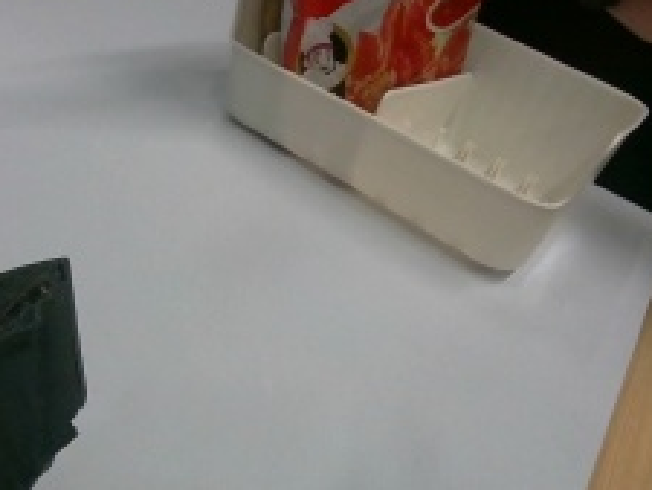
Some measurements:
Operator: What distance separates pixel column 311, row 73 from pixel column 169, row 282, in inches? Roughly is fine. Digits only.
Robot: 6
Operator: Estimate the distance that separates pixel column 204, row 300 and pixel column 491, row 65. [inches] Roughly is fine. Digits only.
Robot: 11
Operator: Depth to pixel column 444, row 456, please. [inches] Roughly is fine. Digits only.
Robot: 9
